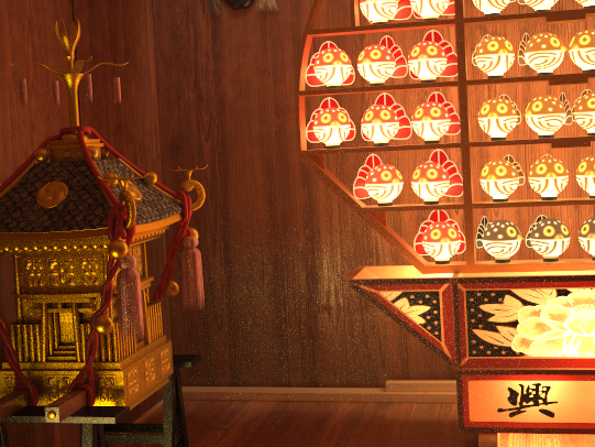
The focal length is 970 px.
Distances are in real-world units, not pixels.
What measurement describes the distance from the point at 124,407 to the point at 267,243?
1.78 m

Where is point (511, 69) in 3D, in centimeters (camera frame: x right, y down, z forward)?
(89, -64, 400)

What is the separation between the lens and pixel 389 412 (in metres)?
3.99

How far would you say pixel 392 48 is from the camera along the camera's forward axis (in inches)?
141

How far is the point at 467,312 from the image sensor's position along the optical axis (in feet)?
11.1

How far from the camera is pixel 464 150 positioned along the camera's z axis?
3459 millimetres

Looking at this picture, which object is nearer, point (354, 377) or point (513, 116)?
point (513, 116)

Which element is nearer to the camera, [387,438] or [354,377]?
[387,438]

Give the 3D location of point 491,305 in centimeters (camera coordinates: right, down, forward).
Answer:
(67, 28, 337)

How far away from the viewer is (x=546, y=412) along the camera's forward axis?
3.37 metres

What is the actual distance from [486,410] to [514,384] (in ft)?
0.43

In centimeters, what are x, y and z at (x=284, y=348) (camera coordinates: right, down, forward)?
(-6, 55, 434)

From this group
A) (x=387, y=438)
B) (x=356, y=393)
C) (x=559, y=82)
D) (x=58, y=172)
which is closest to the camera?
(x=58, y=172)

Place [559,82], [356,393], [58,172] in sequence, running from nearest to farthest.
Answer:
[58,172], [559,82], [356,393]

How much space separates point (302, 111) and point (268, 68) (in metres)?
0.66

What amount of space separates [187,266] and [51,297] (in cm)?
47

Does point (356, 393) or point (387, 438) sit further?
point (356, 393)

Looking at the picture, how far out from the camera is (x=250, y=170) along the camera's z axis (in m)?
4.29

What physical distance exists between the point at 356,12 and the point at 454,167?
2.21 ft

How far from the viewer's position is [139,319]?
8.42 feet

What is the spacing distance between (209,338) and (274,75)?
1215 mm

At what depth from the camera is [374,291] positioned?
3.46m

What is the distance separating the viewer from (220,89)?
4.29m
